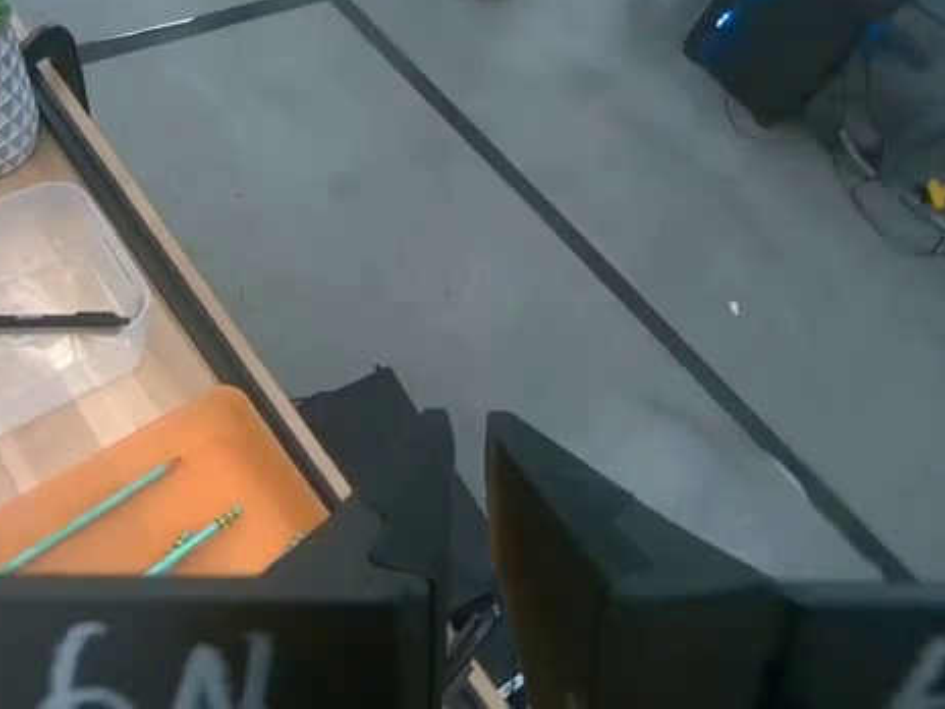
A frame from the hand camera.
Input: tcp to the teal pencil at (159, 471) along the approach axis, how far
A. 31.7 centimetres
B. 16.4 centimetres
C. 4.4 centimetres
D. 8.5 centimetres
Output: A.
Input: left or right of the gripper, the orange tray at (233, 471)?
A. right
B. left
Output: B.
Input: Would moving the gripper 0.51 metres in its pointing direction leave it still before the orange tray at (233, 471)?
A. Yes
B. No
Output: B.
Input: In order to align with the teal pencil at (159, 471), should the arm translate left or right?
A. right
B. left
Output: B.
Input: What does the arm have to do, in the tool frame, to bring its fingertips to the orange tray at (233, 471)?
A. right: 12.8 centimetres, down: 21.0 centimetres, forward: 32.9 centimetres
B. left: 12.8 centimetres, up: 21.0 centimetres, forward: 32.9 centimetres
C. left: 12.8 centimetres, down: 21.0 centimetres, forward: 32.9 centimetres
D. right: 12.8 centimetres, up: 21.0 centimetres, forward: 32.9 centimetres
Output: C.
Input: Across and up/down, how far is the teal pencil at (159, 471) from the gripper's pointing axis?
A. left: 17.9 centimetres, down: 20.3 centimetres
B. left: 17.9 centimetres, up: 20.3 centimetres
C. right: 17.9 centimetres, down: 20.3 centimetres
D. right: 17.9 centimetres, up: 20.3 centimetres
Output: A.
